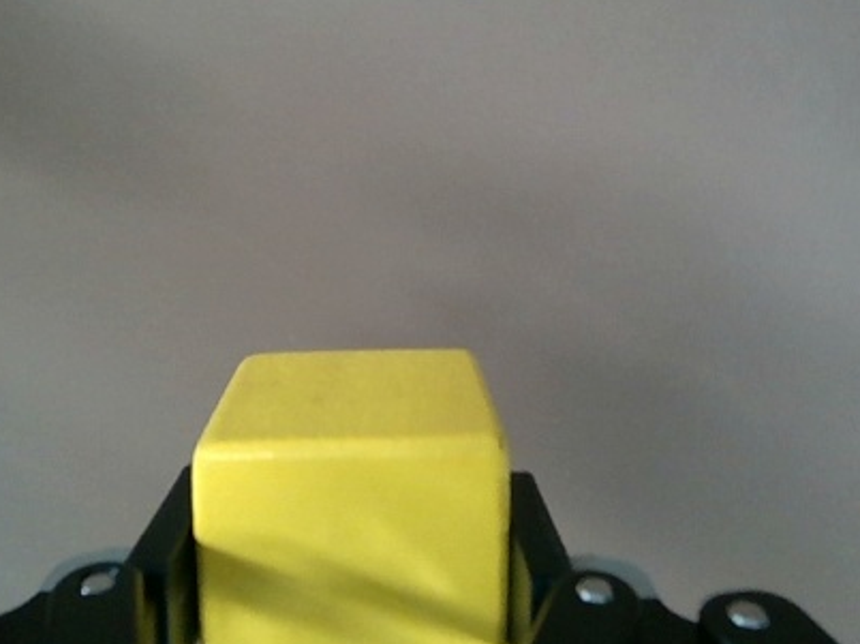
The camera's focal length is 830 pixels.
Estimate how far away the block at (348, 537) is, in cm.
13.5
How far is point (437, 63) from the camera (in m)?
0.352
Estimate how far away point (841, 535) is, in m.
0.404
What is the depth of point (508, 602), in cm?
13.9
